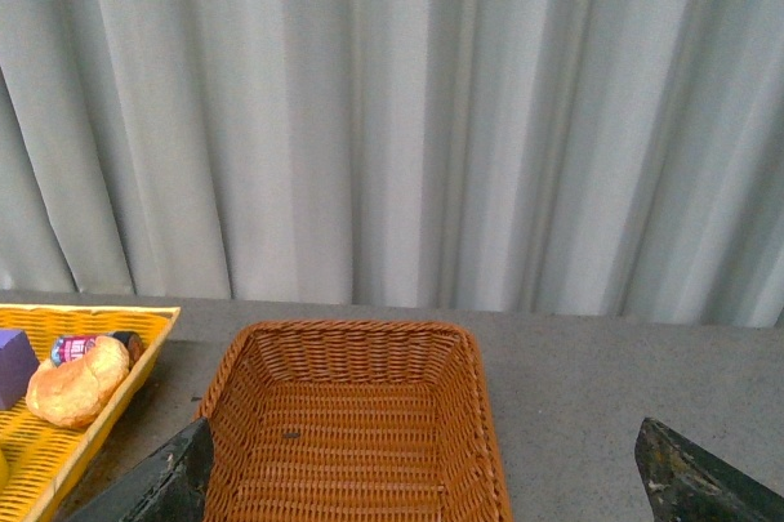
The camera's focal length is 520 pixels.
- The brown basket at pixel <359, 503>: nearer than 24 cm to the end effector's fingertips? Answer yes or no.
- no
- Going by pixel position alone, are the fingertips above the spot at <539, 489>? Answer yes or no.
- yes
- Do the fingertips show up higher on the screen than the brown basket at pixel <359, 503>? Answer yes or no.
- yes
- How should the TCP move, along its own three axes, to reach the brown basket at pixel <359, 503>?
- 1.9 cm left, then 26.2 cm down, then 20.1 cm forward
